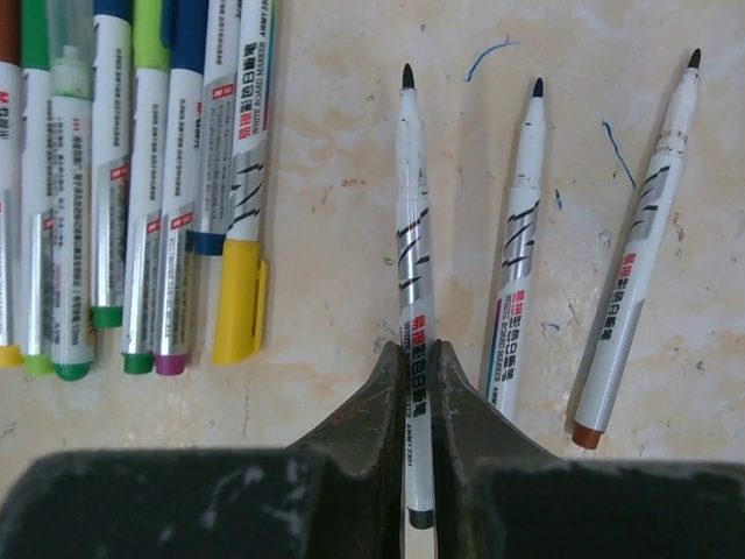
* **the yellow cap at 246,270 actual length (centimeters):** 4
